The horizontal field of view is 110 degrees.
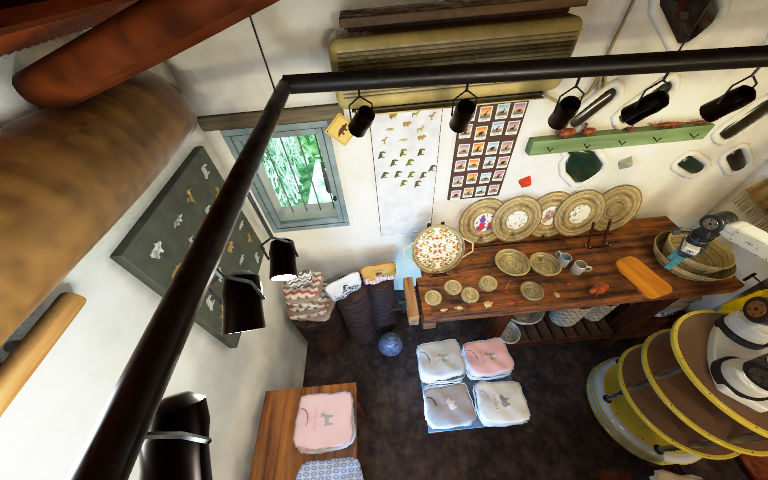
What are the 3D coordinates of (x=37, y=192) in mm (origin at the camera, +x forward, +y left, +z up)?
(484, 622, 85)

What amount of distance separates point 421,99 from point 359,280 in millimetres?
1130

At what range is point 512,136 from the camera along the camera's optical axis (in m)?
1.294

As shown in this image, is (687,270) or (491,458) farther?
(491,458)

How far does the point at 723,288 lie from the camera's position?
1.453 meters

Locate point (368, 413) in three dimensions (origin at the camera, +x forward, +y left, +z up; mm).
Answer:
(1947, 112, -1254)

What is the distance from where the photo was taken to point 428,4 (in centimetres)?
88.7

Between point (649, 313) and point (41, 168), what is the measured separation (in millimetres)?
2649

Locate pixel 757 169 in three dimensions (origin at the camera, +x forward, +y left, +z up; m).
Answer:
(1.575, -2.184, 0.412)

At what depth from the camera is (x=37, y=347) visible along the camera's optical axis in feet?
1.641

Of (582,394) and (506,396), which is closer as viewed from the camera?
(506,396)

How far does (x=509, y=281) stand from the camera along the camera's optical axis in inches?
57.11

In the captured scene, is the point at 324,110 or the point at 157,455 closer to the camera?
the point at 157,455

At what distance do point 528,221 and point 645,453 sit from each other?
151.5 centimetres

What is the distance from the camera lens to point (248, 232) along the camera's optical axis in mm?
1404

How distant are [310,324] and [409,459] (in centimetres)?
109.1

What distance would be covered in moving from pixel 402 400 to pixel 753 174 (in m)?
2.613

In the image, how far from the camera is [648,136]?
1.309 metres

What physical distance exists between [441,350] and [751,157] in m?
2.033

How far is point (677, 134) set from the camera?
1313 mm

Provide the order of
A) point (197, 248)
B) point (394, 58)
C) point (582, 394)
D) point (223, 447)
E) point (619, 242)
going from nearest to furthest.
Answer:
point (197, 248)
point (394, 58)
point (223, 447)
point (619, 242)
point (582, 394)

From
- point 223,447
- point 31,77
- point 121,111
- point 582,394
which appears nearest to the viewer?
point 31,77

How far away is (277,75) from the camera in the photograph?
104.2 cm
